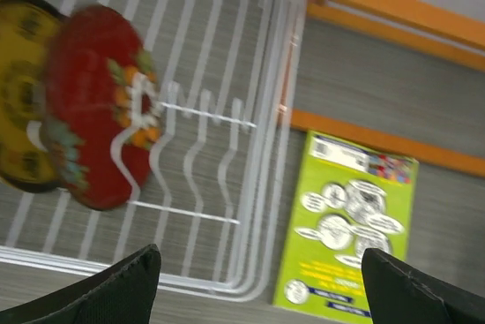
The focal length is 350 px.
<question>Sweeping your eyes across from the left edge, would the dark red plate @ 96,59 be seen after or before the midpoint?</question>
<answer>before</answer>
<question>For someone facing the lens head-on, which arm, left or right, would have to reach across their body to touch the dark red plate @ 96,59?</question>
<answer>left</answer>
